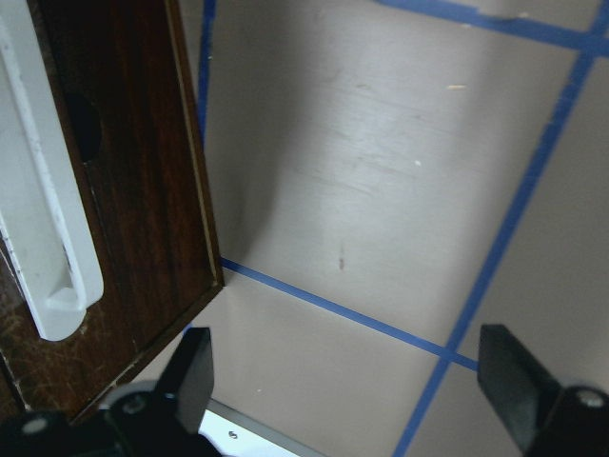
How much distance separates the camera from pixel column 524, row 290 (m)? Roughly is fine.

Close to 0.31 metres.

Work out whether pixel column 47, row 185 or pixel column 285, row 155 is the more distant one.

Pixel column 285, row 155 is the farther one.

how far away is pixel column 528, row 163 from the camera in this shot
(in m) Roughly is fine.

About 0.27 metres from the camera.

